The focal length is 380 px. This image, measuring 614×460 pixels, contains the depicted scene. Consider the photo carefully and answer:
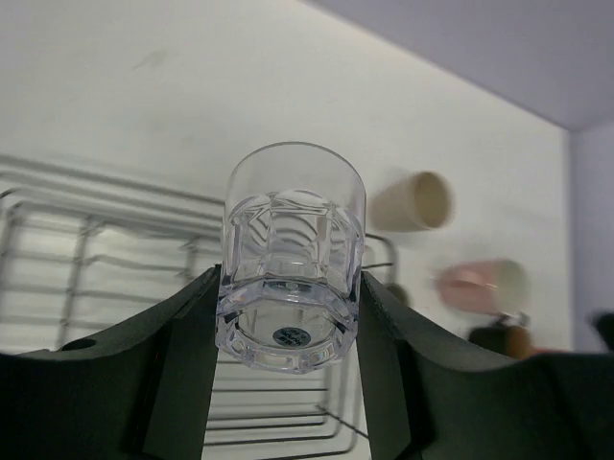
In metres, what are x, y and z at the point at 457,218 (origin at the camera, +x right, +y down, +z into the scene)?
(0.262, -0.025, 0.648)

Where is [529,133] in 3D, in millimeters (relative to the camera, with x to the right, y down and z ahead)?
(467, -207, 777)

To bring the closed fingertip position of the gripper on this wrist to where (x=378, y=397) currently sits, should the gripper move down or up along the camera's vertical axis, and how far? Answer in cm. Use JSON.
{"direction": "down", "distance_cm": 2.6}

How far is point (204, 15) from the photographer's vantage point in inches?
19.00

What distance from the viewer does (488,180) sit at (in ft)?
2.294

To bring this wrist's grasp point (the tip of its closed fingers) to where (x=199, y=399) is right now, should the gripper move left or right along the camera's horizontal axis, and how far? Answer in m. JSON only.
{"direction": "left", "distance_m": 0.025}

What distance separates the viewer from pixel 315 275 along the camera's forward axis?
0.374 feet

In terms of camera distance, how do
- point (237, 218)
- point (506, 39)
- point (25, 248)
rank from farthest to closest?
point (506, 39), point (25, 248), point (237, 218)

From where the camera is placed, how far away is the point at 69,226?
38.7 centimetres

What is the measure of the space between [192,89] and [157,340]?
0.446m

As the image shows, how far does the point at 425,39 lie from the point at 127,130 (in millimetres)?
490

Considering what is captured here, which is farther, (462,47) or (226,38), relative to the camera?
(462,47)

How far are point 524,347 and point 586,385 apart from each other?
639 millimetres

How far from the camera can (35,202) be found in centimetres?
37.6

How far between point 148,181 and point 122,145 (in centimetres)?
4.9

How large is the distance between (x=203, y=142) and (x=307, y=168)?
35.6 cm

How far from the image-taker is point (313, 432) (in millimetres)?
481

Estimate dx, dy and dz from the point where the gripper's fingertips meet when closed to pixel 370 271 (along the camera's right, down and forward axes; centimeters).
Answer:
(10.1, 4.0, 40.2)

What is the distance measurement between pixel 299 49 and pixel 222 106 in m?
0.158

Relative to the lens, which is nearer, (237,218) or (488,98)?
(237,218)

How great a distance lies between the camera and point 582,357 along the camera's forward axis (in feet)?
0.108

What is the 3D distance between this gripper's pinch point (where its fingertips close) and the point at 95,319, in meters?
0.328

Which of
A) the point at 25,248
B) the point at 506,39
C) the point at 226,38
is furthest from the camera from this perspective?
the point at 506,39

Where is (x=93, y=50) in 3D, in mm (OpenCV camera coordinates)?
(-239, -205, 418)

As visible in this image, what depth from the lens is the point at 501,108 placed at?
0.745 meters

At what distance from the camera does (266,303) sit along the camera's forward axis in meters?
0.109
